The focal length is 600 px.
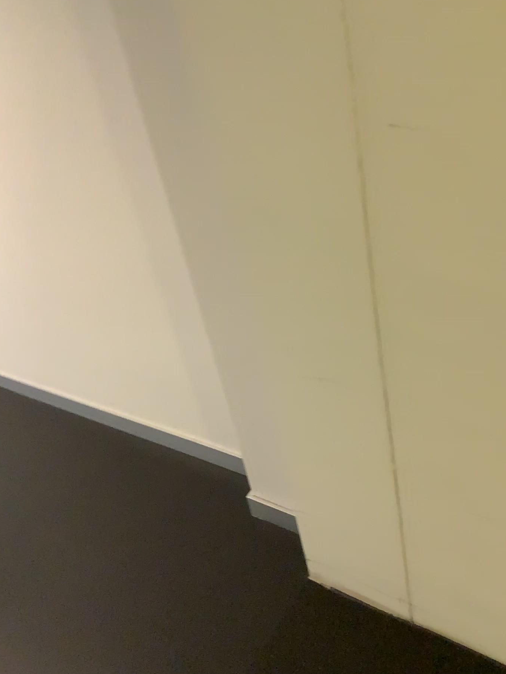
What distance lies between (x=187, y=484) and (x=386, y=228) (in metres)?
1.34

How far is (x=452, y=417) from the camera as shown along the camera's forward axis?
1.01 meters

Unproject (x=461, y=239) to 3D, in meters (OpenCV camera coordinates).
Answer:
(0.29, -0.14, 0.82)

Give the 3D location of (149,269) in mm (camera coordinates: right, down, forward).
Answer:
(-294, -189, 1683)

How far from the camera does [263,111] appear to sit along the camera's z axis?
898mm

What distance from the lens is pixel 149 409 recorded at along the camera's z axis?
2.11 meters

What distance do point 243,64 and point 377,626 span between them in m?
1.27

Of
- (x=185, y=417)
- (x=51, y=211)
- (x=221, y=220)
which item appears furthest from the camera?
(x=185, y=417)

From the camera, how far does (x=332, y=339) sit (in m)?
1.07

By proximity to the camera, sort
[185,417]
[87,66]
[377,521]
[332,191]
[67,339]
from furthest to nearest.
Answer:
[67,339] → [185,417] → [87,66] → [377,521] → [332,191]

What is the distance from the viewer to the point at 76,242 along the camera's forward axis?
5.99ft

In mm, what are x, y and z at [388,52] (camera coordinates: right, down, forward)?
(171, -357, 747)

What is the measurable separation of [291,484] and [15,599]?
95cm

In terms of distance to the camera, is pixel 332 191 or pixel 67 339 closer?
pixel 332 191

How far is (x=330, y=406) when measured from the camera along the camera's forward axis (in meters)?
1.17

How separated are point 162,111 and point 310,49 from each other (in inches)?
18.2

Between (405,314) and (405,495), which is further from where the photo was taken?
(405,495)

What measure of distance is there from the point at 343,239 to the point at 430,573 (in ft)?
2.55

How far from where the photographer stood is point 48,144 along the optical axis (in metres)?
1.65

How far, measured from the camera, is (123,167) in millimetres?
1512

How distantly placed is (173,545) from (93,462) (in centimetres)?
56

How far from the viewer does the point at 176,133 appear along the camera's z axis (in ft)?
3.89

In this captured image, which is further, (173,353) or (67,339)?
(67,339)
